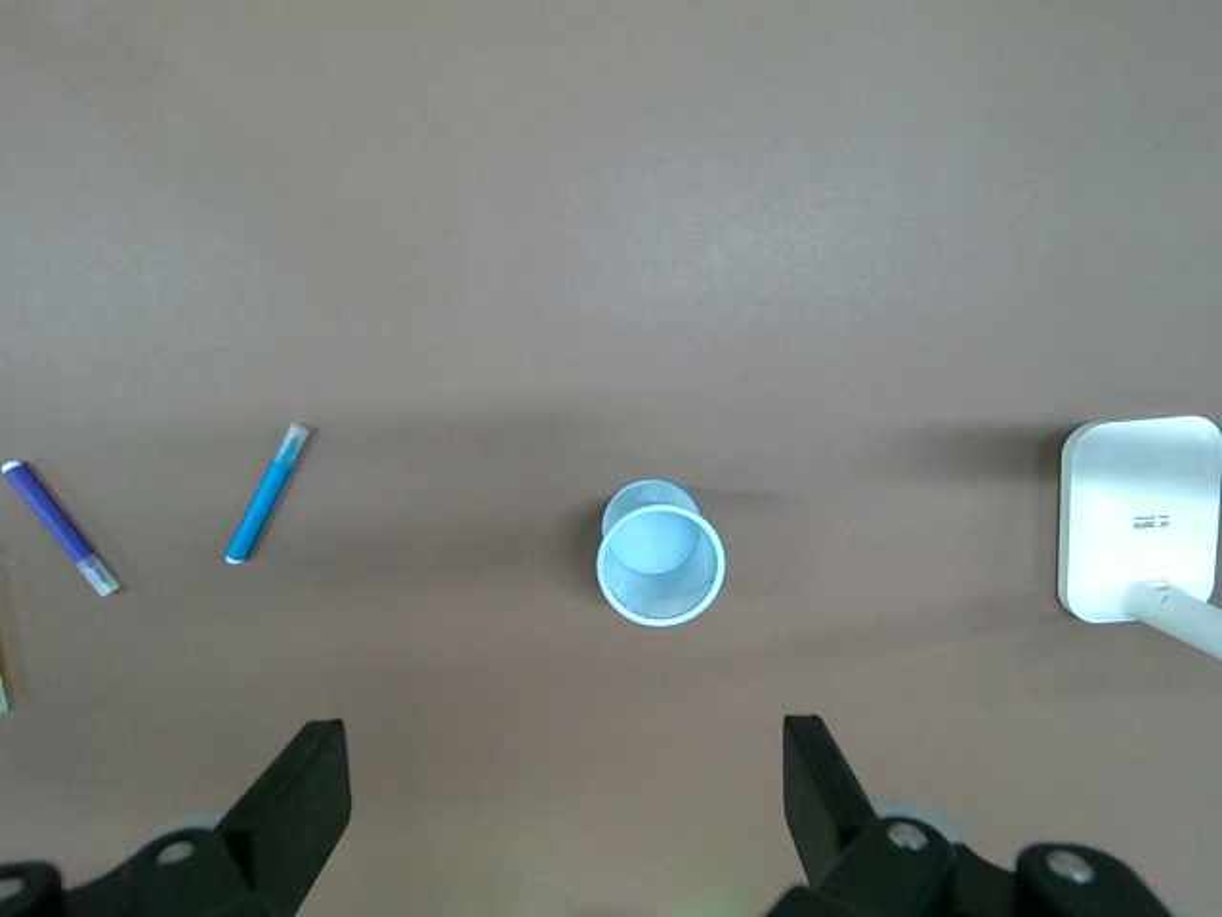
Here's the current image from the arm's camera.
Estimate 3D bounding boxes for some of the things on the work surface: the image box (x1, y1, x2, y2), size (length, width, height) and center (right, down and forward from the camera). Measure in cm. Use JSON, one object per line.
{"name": "light blue cup", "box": [596, 480, 726, 627], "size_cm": [9.1, 9.0, 9.9], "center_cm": [3.6, 6.8, 56.5]}

